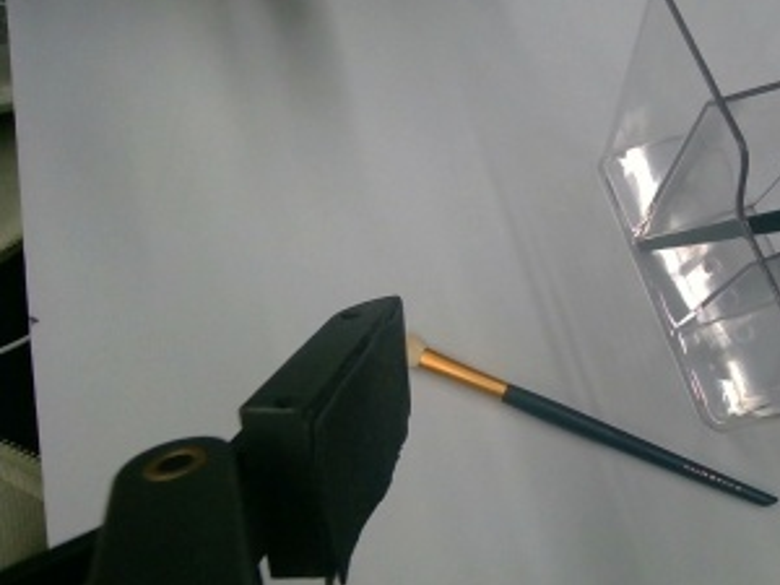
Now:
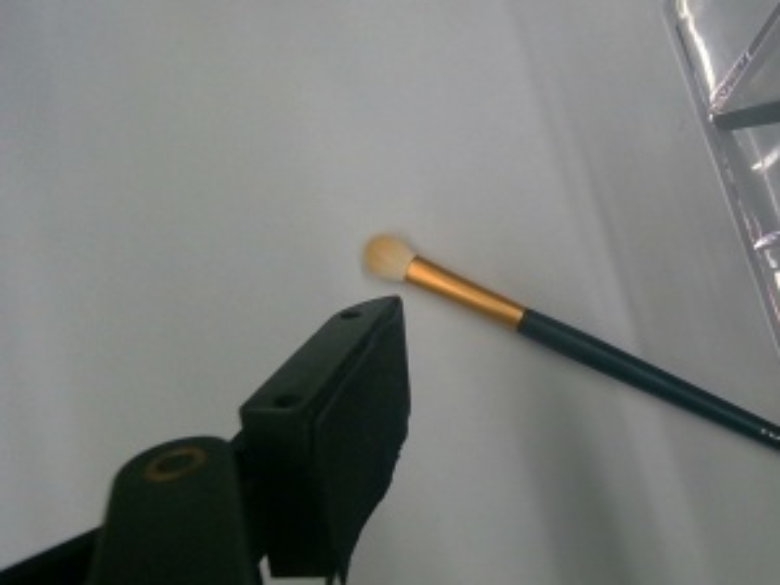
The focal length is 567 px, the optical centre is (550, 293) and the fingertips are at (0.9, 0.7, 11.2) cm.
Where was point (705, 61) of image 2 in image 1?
[629, 204]
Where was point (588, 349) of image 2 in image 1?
[557, 413]
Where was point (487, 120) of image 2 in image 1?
[474, 249]
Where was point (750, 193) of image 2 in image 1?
[666, 294]
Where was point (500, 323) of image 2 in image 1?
[489, 396]
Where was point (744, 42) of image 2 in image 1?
[653, 189]
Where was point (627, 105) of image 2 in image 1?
[575, 235]
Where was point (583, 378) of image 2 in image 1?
[554, 435]
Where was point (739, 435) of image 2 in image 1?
[670, 472]
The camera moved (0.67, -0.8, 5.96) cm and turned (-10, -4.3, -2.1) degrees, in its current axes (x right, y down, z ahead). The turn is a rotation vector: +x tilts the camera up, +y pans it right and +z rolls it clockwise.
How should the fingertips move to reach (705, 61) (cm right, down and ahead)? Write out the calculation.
In image 1: (629, 204)
Lens distortion: small
With the camera's turn undone = (629, 204) rotated by (10, 4.3, 2.1) degrees = (683, 101)
Disparity in y = 101 - 61 = 40 px
Pixels from centre = 101 - 293 = -192 px
Depth = (focal length * move down - pixels from centre * move ahead) / disparity = (567 * (-0.8) - (-192) * 5.96) / 40 = (-453.6 - (-1144.32)) / 40 = 690.72 / 40 = 17.3 cm
Right of the camera = (x - centre x) * depth / focal length = (705 - 550) * 17.3 / 567 = 4.7 cm
Down from the camera = (y - centre y) * depth / focal length = (61 - 293) * 17.3 / 567 = -7.1 cm
From the fingertips = (right, down, depth) - fingertips = (4.7, -7.1, 17.3) - (0.9, 0.7, 11.2) = (3.8, -7.8, 6.1) cm
Would closing now pinch that exact spot? no
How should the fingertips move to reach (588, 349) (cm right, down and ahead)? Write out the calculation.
In image 1: (557, 413)
Lens distortion: small
With the camera's turn undone = (557, 413) rotated by (10, 4.3, 2.1) degrees = (597, 313)
Disparity in y = 313 - 349 = -36 px
Pixels from centre = 313 - 293 = 20 px
Depth = (focal length * move down - pixels from centre * move ahead) / disparity = (567 * (-0.8) - 20 * 5.96) / (-36) = (-453.6 - 119.2) / (-36) = -572.8 / (-36) = 15.9 cm
Right of the camera = (x - centre x) * depth / focal length = (588 - 550) * 15.9 / 567 = 1.1 cm
Down from the camera = (y - centre y) * depth / focal length = (349 - 293) * 15.9 / 567 = 1.6 cm
From the fingertips = (right, down, depth) - fingertips = (1.1, 1.6, 15.9) - (0.9, 0.7, 11.2) = (0.2, 0.9, 4.7) cm
Would closing now pinch that exact spot? no
